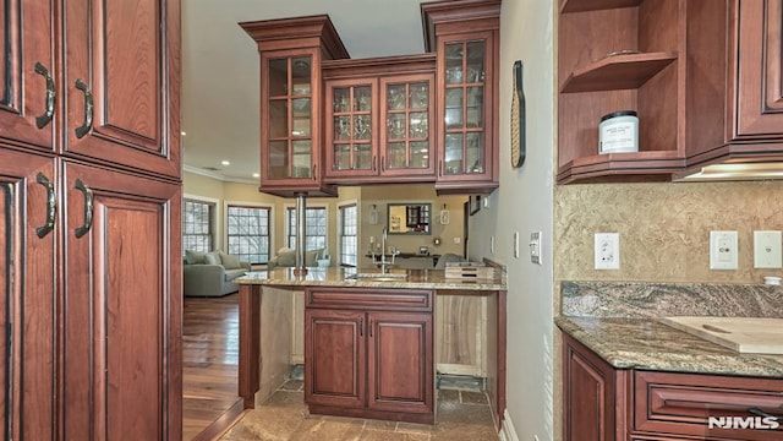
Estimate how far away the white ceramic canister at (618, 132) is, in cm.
110.5
